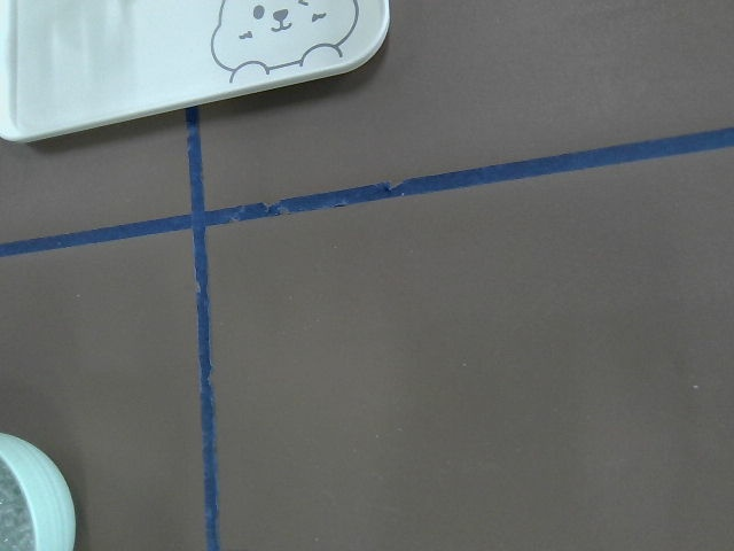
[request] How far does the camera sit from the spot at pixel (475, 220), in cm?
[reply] 30.6 cm
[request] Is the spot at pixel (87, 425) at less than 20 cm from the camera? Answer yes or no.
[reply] No
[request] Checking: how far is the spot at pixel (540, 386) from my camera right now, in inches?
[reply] 11.4 in
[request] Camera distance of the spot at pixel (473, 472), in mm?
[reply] 295 mm
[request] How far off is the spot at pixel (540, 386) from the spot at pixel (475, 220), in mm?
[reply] 99 mm
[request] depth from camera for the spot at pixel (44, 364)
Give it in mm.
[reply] 379 mm
